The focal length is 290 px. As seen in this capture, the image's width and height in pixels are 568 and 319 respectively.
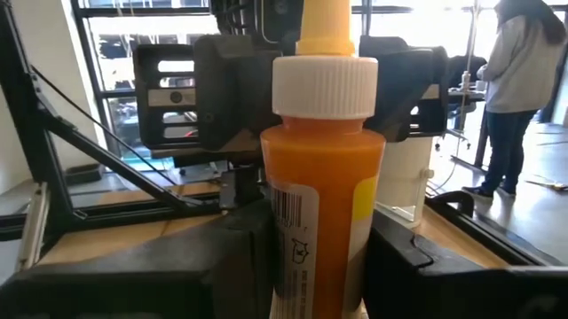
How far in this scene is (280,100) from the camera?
7.2cm

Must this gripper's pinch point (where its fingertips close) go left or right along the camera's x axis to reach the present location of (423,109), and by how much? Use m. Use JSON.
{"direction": "right", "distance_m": 0.074}

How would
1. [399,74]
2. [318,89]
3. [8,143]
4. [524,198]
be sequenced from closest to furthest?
1. [318,89]
2. [399,74]
3. [524,198]
4. [8,143]

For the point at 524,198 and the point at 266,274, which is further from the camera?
the point at 524,198

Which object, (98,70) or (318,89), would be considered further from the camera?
(98,70)

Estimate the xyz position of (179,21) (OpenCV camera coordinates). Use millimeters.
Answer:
(-1133, -1430, 2945)

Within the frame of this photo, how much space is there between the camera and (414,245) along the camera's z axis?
0.07 m

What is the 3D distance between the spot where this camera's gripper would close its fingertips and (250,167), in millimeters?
503

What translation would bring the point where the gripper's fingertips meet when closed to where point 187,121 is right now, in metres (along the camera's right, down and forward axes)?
(-0.068, -0.040, 0.051)

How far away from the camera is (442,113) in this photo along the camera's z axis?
17.5 centimetres

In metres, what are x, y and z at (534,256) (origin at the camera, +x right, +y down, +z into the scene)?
(0.355, 0.140, 0.412)

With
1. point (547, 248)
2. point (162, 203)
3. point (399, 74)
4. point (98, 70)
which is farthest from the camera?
point (98, 70)

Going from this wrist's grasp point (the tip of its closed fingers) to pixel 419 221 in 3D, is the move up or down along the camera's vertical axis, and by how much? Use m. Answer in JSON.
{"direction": "down", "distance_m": 0.095}

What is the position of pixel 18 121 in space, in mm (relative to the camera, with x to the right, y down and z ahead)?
(-453, -64, 475)

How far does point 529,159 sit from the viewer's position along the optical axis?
302.0 cm

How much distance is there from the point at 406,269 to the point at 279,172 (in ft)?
0.12

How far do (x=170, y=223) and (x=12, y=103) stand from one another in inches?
12.78

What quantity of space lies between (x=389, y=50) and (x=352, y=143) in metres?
0.11

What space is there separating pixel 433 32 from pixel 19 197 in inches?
179.25

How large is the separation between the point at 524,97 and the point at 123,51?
3.54 m

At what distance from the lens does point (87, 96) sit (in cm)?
282.4

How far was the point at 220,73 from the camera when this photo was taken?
139 mm

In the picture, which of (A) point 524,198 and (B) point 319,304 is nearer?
(B) point 319,304

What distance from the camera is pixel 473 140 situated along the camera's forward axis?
10.678ft

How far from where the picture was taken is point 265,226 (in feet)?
0.25

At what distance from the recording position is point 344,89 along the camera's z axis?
2.58 inches

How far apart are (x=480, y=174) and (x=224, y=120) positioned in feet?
10.87
